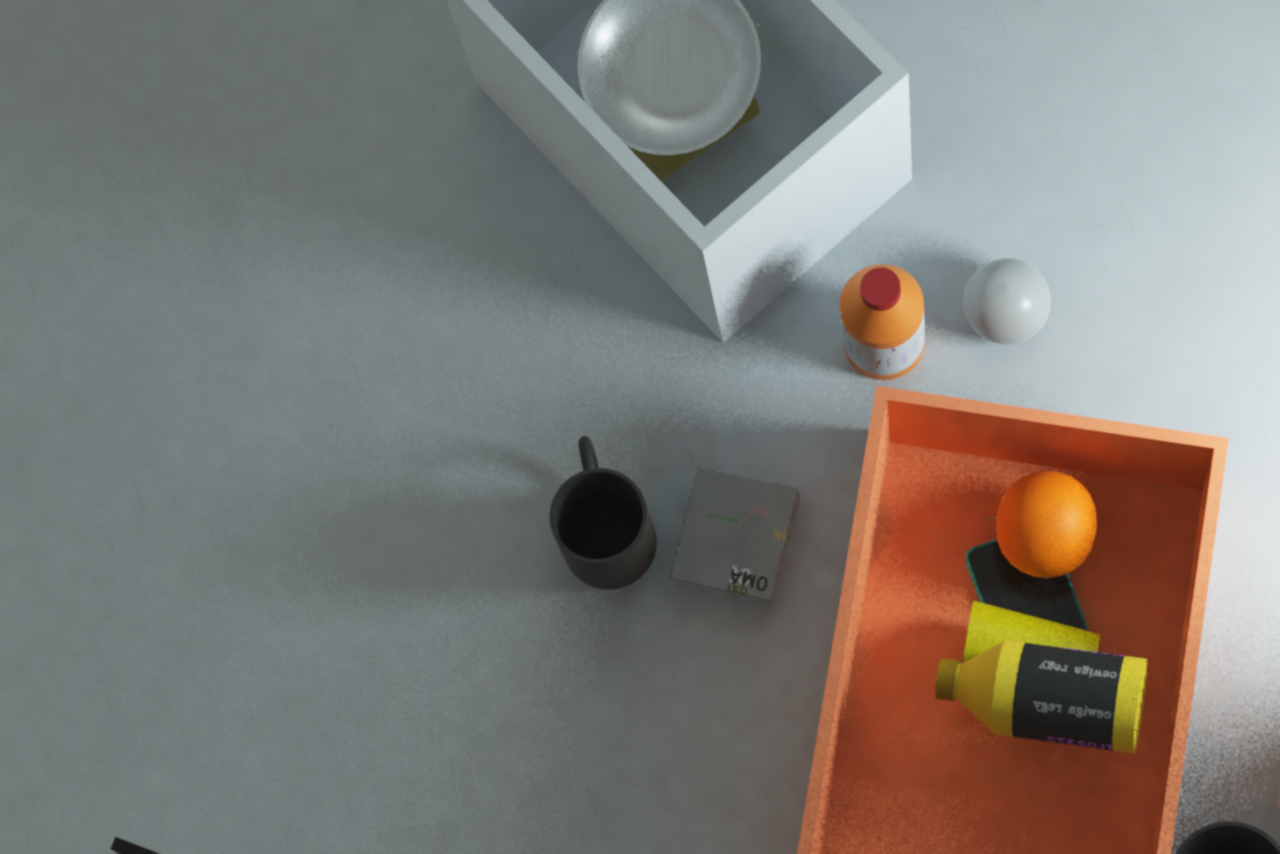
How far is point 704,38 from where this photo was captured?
251.5 cm

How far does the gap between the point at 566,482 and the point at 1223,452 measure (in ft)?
1.595

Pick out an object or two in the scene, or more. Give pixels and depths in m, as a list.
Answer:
- bowl (669, 70): 2.519 m
- ball (1007, 301): 2.532 m

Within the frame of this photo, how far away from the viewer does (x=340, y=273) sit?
265.7 cm

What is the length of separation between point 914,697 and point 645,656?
20.7 cm

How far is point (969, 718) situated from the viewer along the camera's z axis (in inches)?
98.78

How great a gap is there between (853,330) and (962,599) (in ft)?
0.731

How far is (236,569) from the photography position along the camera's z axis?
2596 millimetres

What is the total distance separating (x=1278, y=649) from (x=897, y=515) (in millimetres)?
304

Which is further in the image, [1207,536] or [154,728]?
[154,728]

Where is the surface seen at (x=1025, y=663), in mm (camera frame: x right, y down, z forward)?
(277, 170, 2395)

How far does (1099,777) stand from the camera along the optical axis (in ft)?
8.163

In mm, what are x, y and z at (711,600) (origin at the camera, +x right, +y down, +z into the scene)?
(55, 133, 2555)

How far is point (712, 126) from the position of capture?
2498mm

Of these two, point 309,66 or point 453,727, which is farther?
point 309,66

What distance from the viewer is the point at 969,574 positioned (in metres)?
2.540

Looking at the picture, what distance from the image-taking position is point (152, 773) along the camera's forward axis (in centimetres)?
255.7
